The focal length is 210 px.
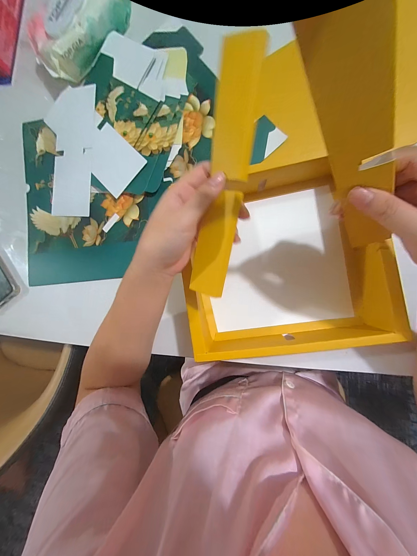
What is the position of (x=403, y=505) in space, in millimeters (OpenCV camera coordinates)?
(151, 176, 160)

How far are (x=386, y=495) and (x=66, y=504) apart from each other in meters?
0.261

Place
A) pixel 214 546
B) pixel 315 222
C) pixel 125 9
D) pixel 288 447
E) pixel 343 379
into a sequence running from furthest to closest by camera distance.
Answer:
pixel 343 379 > pixel 125 9 > pixel 315 222 > pixel 288 447 > pixel 214 546

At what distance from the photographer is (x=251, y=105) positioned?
0.177 m

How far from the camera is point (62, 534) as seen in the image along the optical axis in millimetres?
153

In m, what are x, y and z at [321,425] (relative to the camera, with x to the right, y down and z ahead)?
(0.123, 0.161, 0.226)

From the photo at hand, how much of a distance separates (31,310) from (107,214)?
24.5cm

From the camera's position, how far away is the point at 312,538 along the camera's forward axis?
0.158 meters

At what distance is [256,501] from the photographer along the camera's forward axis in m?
0.171

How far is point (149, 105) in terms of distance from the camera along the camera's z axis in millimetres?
337

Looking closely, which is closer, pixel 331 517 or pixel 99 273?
pixel 331 517

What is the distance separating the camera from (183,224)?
0.196 m

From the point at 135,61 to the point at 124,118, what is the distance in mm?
101

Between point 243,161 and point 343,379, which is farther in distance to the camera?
point 343,379

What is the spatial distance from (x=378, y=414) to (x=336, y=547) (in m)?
0.974

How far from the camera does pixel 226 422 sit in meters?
0.224

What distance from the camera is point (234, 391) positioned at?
27.3 centimetres

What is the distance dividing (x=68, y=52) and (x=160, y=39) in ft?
0.501

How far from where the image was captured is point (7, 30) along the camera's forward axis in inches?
15.26

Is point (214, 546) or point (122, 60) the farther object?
point (122, 60)

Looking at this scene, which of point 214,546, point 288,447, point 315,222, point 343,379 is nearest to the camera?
point 214,546

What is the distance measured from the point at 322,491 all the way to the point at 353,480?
3.0 centimetres

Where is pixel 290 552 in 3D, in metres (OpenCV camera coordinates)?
(0.060, 0.199, 0.150)
